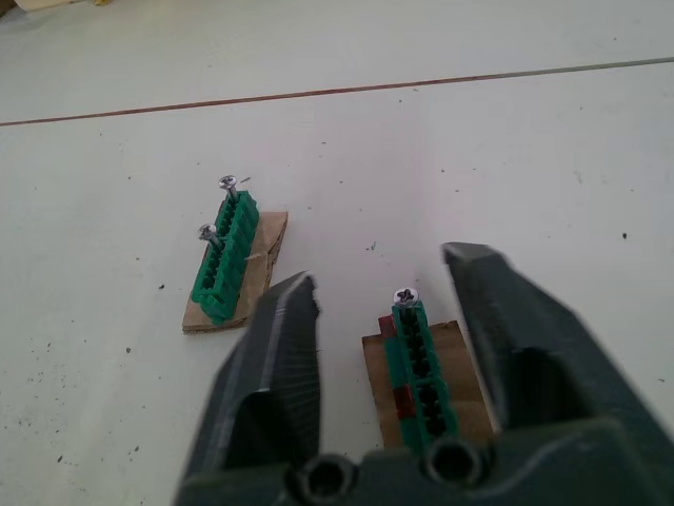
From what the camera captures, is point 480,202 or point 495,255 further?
point 480,202

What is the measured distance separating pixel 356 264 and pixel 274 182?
56mm

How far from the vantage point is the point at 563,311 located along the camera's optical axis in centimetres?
6.9

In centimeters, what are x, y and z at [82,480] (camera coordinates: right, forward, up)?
(-7.2, 11.3, -6.4)

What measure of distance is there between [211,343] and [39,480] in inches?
2.34

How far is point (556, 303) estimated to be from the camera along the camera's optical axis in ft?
0.231

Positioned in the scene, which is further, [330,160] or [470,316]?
[330,160]

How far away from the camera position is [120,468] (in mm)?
113

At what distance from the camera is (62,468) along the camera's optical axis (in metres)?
0.117

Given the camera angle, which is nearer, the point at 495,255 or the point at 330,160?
the point at 495,255

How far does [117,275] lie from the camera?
0.156 meters

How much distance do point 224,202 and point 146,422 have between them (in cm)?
7.3

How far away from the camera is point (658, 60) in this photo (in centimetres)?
16.8

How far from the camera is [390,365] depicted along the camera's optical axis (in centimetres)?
10.4

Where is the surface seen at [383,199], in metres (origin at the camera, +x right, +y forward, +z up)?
(0.016, 0.148, 0.019)

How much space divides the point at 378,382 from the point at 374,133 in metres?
0.103

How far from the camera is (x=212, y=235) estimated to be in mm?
130
